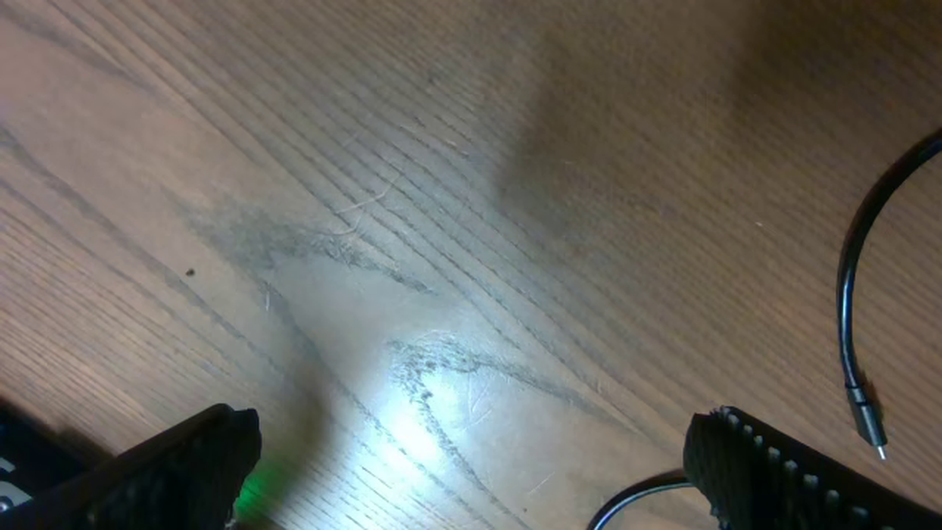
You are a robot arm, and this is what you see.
Measured from the fingertips, the small plug @ (864, 411) is 18.5 centimeters away.
